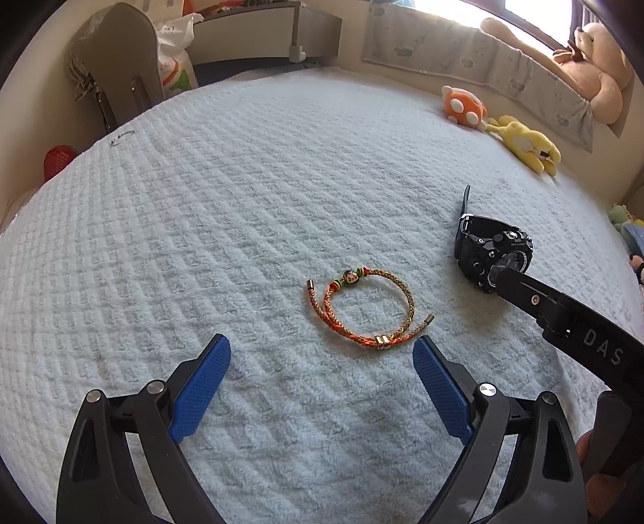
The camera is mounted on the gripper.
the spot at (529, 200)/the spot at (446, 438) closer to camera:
the spot at (446, 438)
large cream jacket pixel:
not visible
